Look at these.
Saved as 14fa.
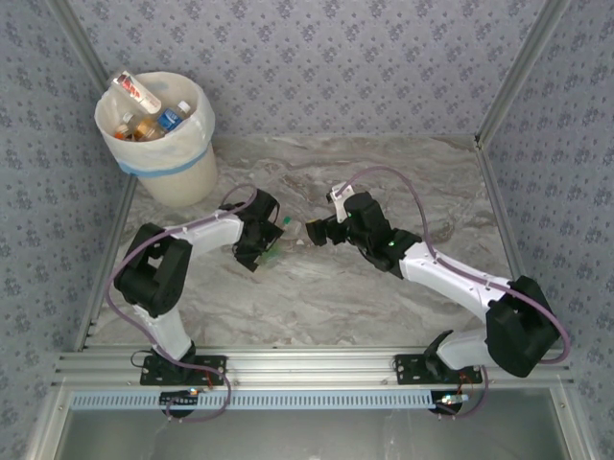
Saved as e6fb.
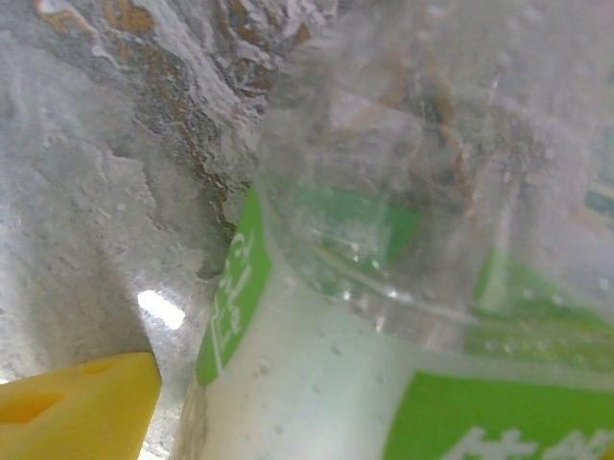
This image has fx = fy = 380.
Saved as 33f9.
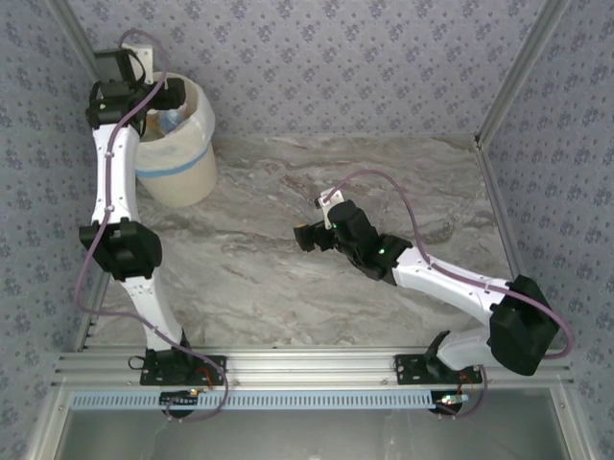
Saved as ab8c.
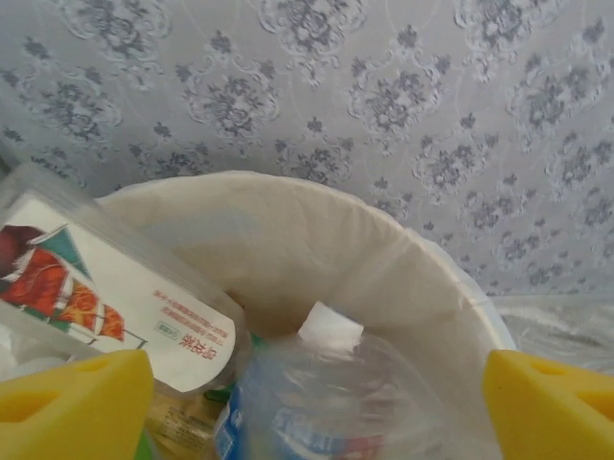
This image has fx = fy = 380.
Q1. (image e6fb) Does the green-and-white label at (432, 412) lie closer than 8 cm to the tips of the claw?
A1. Yes

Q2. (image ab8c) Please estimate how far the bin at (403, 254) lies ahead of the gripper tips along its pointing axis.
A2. Ignoring sideways offset, the bin at (403, 254) is ahead of the fingertips along the tool axis by 10.2 cm.

